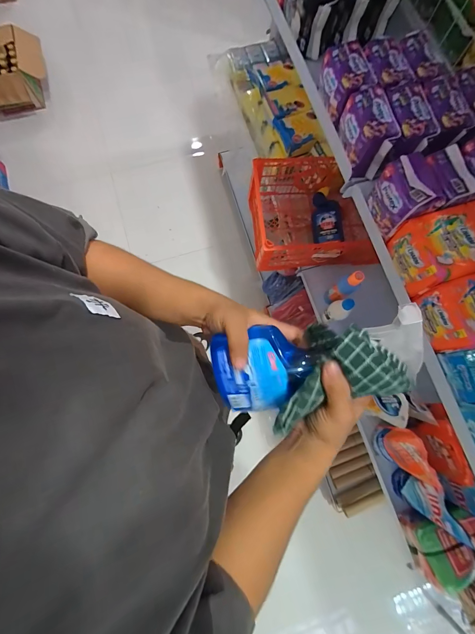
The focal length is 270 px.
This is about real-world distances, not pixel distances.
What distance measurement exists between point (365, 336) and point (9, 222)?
0.30 metres

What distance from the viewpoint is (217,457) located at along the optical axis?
1.023ft

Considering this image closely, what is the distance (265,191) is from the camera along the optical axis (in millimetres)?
893

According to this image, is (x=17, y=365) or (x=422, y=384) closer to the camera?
(x=17, y=365)

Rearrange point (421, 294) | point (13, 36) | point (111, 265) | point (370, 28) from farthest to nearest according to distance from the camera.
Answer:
point (13, 36), point (370, 28), point (421, 294), point (111, 265)

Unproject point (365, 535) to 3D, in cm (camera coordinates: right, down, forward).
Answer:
(71.9, 122.7, 153.6)

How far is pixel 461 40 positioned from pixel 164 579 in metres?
0.98

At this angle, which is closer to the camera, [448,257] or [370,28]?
[448,257]

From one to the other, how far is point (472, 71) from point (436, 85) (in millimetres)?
84

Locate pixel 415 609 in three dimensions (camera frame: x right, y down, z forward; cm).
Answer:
(81.8, 134.1, 125.0)

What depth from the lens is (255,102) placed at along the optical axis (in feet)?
3.08

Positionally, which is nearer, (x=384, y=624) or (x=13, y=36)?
(x=384, y=624)

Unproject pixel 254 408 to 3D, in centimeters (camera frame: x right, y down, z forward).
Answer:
(1.9, 10.5, 31.3)

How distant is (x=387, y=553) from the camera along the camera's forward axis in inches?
56.09

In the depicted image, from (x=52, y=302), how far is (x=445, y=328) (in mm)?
471

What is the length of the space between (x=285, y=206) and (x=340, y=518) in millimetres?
1833

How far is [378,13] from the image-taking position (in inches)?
21.54

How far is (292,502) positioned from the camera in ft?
0.95

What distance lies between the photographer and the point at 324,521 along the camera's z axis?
1703mm

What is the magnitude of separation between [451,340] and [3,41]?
2.53 meters

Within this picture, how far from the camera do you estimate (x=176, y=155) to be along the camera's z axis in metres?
1.53

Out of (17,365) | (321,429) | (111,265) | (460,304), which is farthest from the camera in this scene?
(460,304)

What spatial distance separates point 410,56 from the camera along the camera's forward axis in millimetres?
479
